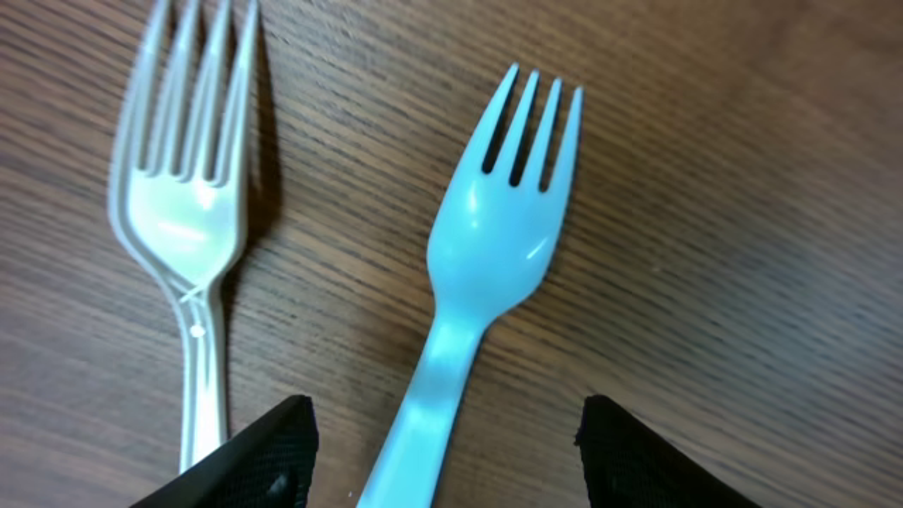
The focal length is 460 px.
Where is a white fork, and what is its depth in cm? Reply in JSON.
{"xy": [177, 170], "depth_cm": 9.6}
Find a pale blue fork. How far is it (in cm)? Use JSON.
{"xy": [494, 237], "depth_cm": 9.5}
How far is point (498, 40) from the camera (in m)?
0.097
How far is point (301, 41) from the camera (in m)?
0.098
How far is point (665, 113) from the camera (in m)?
0.099
